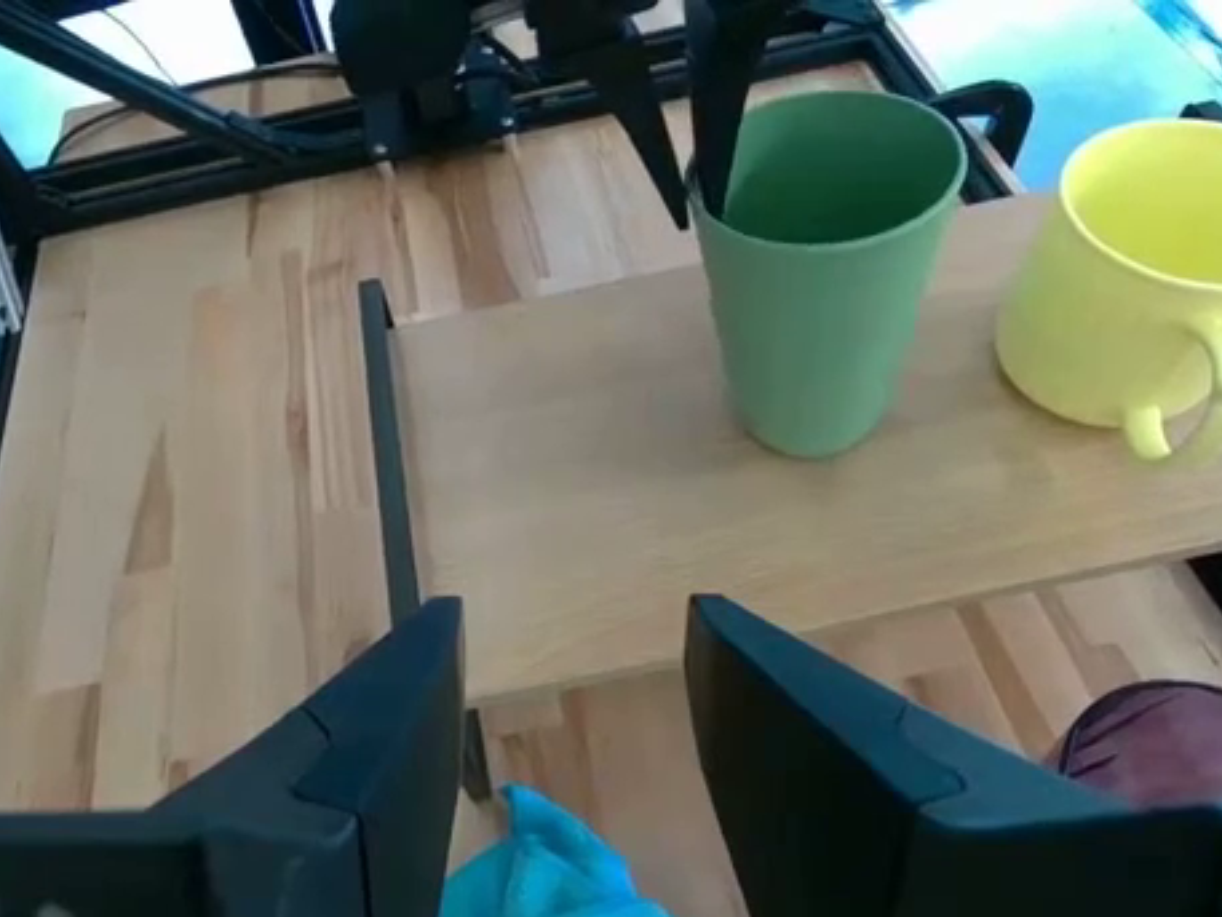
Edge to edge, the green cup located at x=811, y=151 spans 3 inches.
